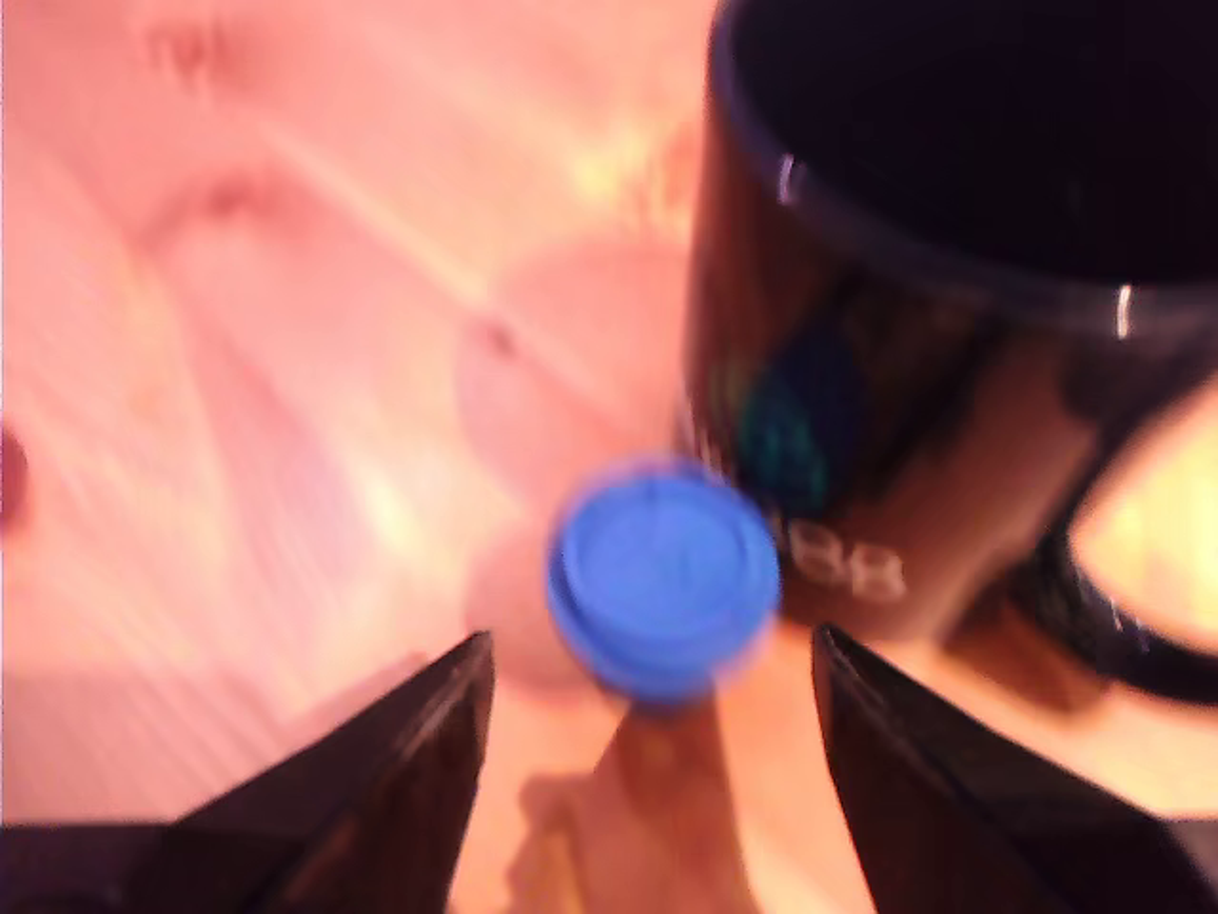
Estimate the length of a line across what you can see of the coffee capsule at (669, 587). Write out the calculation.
True size ~ 3.6 cm
Edge pixels: (576, 499), (742, 656)
Size in the image = sqrt((742 - 576)**2 + (656 - 499)**2) = 228 px
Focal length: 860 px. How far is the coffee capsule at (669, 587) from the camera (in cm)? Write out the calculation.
Depth = focal length * true size / size in the image = 860 * 3.6 / 228 = 13.6 cm
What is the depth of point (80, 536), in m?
0.193
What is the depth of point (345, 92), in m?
0.287
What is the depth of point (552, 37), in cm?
30.3
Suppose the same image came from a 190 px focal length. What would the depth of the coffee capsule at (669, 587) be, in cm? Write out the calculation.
Depth = focal length * true size / size in the image = 190 * 3.6 / 228 = 3.0 cm
